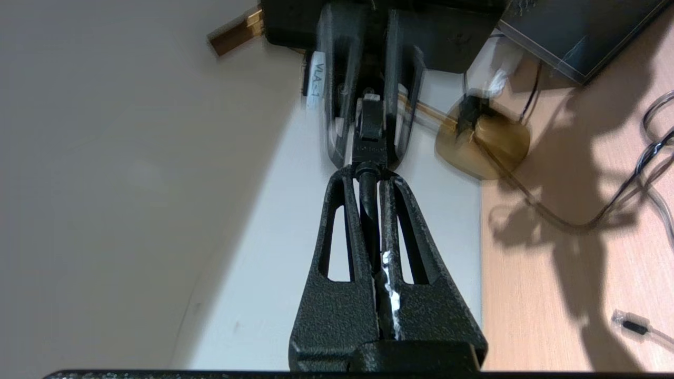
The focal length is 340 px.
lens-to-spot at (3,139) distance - 0.346 m
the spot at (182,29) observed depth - 0.491 m
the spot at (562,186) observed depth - 0.443 m
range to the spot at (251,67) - 0.515 m
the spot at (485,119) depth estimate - 0.499 m
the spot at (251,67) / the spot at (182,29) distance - 0.108 m
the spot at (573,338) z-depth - 0.359 m
